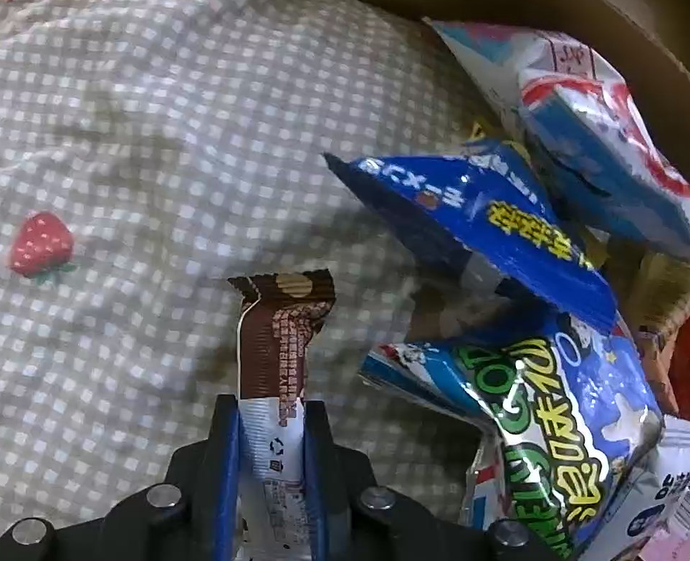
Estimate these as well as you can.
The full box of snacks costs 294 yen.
Prompt: How far do you reckon the brown-and-white snack bar @ (276, 372) is from the point at (244, 39) (centimetres)? Tell me briefly.
Response: Just about 11.7 cm.

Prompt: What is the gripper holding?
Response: It is holding a narrow brown-and-white wrapped packet.

Prompt: Depth estimate for the beige-and-white checked quilt @ (65, 128), please. Report lengths in centimetres. Tell me briefly.
Response: Roughly 12.0 cm from the viewpoint.

Prompt: Which of the brown-and-white snack bar @ (276, 372) or the point at (244, 39) is the shorter distance from the camera? Tell me briefly.
Response: the brown-and-white snack bar @ (276, 372)

Prompt: Which has the larger depth value, the point at (395, 218) or the point at (320, 166)? Tell me briefly.
Response: The point at (320, 166), I'd say.

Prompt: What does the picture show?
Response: A gripper is over a checked cloth with a strawberry print, with a brown-and-white packet between its jaws and several colourful snack packets on the right.

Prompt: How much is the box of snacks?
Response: The box of snacks costs 294 yen.

